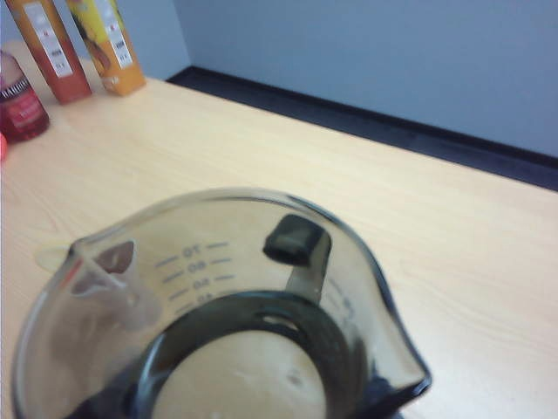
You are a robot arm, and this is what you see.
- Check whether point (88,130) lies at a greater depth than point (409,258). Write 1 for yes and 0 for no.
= 1
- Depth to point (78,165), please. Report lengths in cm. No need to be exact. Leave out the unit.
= 67
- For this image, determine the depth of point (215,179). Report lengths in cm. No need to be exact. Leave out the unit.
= 60
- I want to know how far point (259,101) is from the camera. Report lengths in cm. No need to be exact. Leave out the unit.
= 235
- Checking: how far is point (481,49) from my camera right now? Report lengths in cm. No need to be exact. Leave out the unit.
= 155
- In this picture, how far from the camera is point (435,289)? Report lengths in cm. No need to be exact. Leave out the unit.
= 43
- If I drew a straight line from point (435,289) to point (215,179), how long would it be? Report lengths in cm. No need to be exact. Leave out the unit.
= 34
